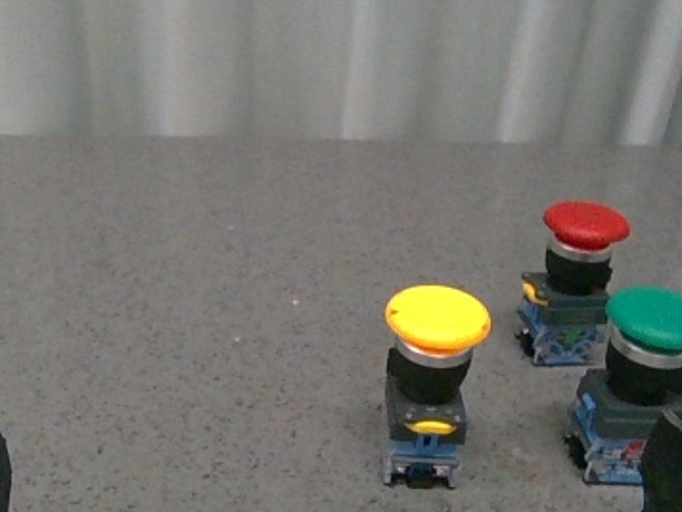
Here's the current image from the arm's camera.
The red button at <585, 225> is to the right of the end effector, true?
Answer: yes
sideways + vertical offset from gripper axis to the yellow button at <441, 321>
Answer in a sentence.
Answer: Move the gripper 6.2 cm to the right and 8.2 cm down.
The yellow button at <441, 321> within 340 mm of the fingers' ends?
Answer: yes
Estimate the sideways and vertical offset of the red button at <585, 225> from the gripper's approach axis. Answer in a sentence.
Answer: Move the gripper 14.9 cm to the right and 8.3 cm down.
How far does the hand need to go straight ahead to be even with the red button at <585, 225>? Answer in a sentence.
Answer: In the gripper's forward direction, the gap from the tips to the red button at <585, 225> measures 24.0 cm.
